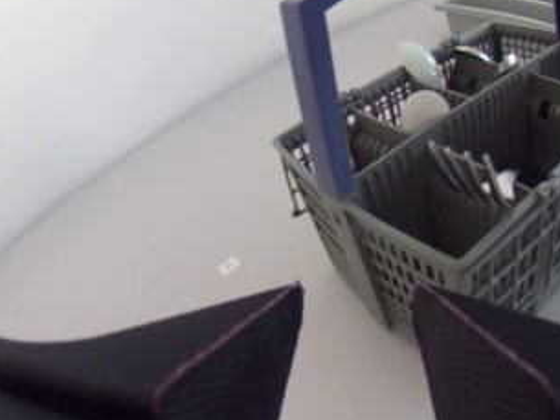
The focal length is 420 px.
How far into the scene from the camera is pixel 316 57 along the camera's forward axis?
14.6cm

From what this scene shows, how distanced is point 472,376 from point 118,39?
65.5cm

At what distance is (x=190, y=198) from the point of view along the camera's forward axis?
0.469m

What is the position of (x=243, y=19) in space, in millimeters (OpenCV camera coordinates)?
(-73, -324, 661)

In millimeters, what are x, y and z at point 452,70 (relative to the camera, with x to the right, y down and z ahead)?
(124, -104, 275)

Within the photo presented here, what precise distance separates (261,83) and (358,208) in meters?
0.533

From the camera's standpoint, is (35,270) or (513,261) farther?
(35,270)

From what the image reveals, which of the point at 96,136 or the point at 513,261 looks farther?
the point at 96,136

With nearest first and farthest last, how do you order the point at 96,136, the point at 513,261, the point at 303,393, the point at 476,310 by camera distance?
the point at 476,310, the point at 513,261, the point at 303,393, the point at 96,136

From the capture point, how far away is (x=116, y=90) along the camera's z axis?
60.6cm

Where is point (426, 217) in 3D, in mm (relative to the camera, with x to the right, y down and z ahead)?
(83, 4, 225)

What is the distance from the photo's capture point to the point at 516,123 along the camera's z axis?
0.765ft

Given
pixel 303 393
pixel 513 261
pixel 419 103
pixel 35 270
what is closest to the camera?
pixel 513 261

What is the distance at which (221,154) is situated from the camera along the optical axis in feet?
1.708

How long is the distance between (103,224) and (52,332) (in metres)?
0.165

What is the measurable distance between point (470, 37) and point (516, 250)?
0.205 metres

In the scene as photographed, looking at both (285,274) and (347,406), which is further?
(285,274)

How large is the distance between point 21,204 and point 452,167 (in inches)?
25.44

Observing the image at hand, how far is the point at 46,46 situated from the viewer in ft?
1.705

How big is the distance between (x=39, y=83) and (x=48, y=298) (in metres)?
0.318

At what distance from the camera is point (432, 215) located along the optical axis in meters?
0.224

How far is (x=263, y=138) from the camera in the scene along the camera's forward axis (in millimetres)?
512

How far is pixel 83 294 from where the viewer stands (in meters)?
0.413
